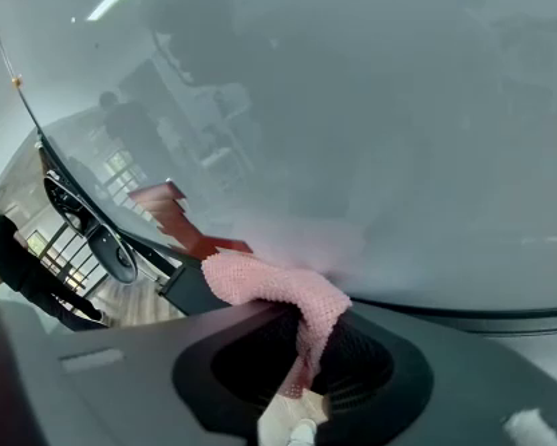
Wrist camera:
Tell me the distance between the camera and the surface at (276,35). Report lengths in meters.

0.034 m

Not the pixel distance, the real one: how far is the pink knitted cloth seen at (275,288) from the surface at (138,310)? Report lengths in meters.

2.398 m

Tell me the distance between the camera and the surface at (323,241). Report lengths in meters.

0.081 m

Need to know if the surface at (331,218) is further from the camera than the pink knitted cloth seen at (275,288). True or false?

False

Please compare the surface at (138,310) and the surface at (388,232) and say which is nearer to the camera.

The surface at (388,232)

